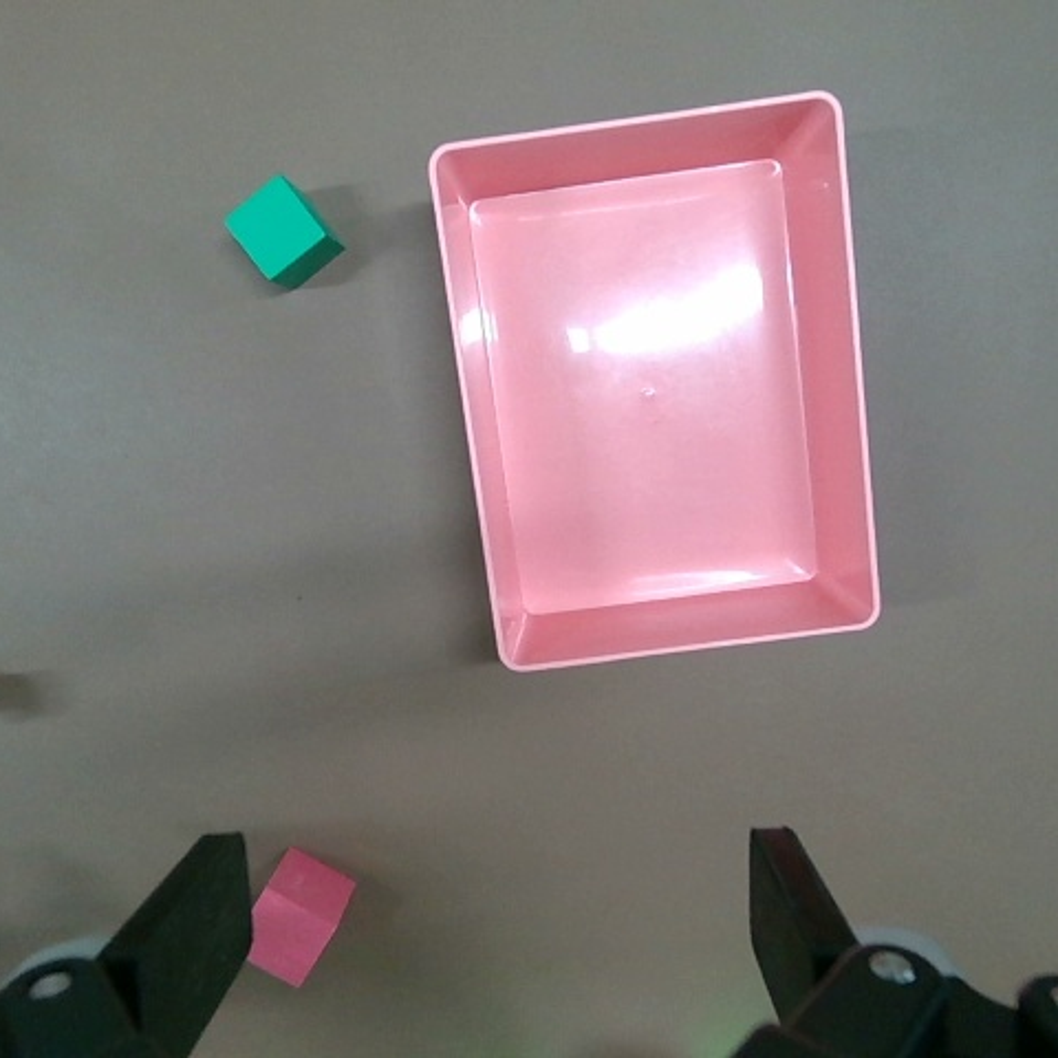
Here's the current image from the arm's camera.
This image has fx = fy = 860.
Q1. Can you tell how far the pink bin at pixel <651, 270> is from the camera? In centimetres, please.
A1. 59.8 centimetres.

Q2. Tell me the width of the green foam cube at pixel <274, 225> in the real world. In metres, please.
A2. 0.052 metres.

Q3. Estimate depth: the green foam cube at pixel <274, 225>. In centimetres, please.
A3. 54.9 centimetres.

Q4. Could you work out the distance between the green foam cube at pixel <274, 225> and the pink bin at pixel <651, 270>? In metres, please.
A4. 0.254 metres.

